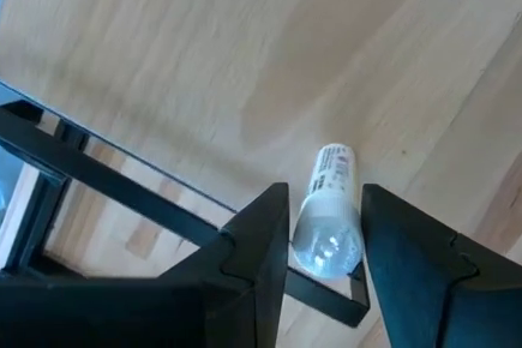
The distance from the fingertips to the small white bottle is 2 centimeters.
